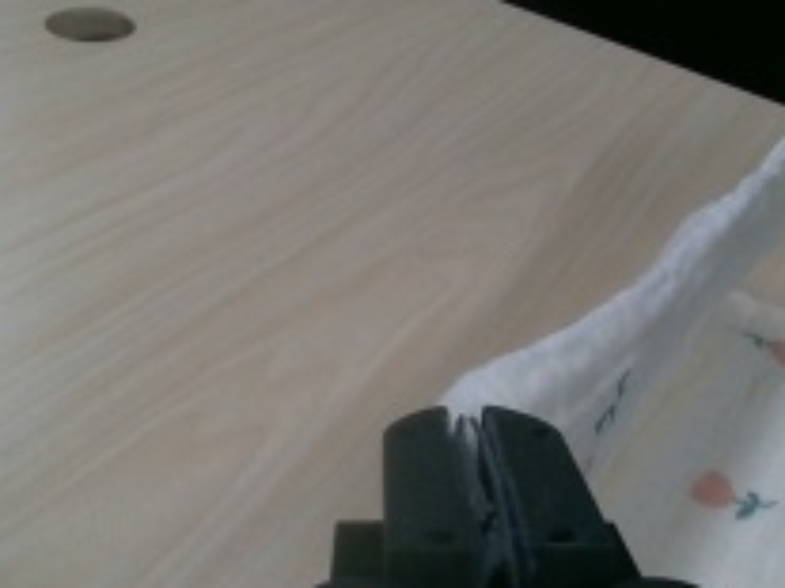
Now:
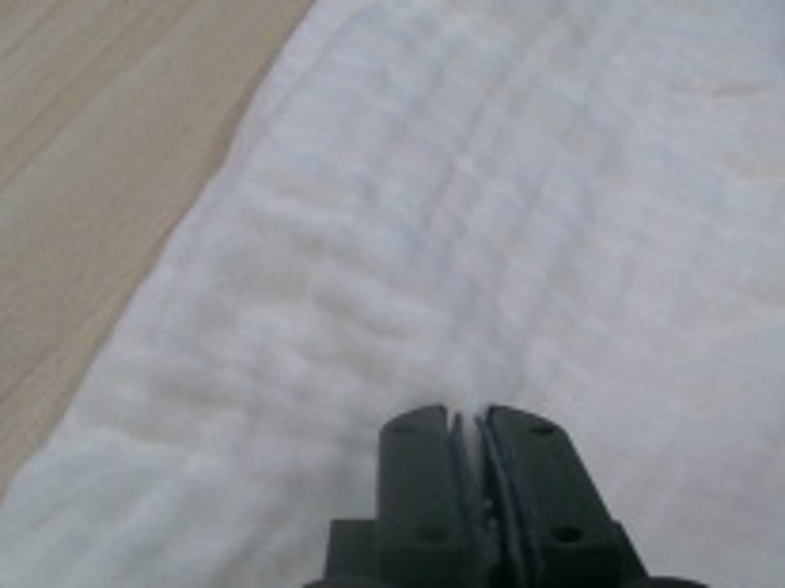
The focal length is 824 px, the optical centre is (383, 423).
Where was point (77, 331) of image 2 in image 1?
out of view
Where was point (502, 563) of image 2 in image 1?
on the gripper
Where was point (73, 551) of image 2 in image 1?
out of view
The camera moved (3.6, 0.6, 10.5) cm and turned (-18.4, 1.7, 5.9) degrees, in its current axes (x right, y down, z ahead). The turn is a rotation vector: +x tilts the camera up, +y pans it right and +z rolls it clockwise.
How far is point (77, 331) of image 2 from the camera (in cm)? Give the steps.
Match in image 1: out of view, so can't triangulate
Depth ≈ 12.2 cm
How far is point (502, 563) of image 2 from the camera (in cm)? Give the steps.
Match in image 1: it moves with the camera, so can't triangulate
Depth ≈ 8.4 cm
